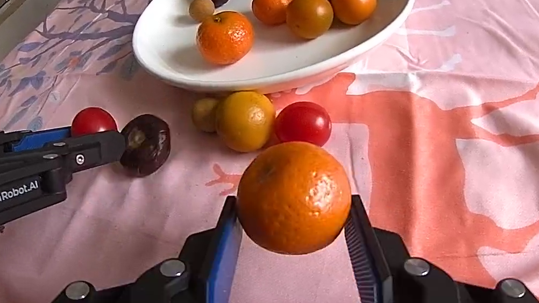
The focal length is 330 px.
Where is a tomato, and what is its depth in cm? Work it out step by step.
Pixel: (301, 121)
Edge pixels: (276, 119), (331, 126)
Size in pixels = sqrt((331 - 276)^2 + (126 - 119)^2) = 55 px
Real size: about 3.2 cm
Depth = focal length * real size / size in pixels = 330 * 3.2 / 55 = 19.2 cm
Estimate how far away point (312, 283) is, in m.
0.146
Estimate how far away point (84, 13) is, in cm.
45.3
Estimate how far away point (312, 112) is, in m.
0.187
